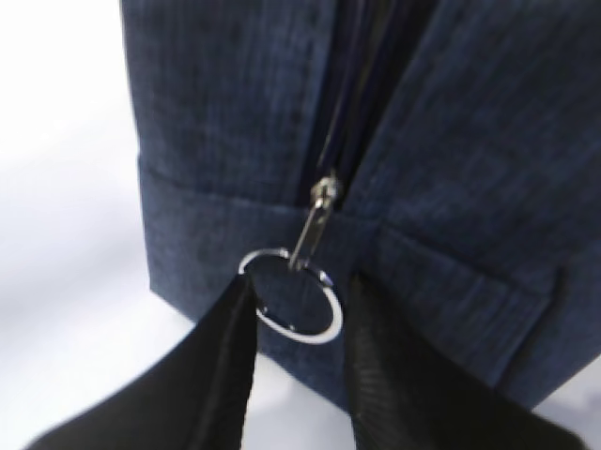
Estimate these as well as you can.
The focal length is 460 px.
1. Which object has the greater depth, the point at 68,144 or the point at 64,305?
The point at 68,144
2. Depth to the point at 461,254, please.
3.9 inches
3. What distance is the point at 339,189 from the camera at?
4.1 inches
4. depth of the point at 81,377
6.4 inches
5. Could you estimate how far the point at 226,392 is from the camera?
3.0 inches
6. What distance separates the point at 226,392 from the point at 68,144?
8.4 inches
